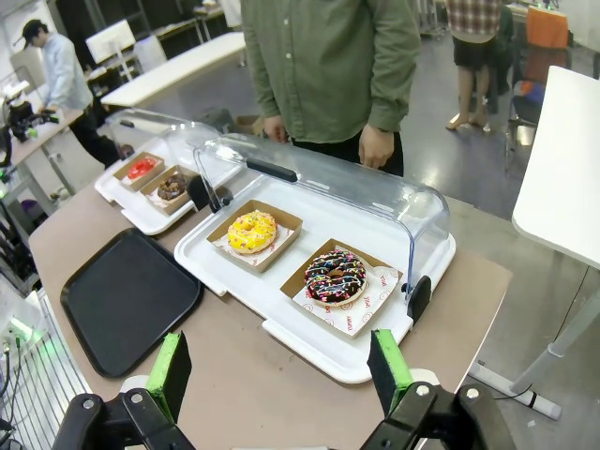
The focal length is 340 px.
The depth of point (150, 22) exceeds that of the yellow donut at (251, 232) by 3297 mm.
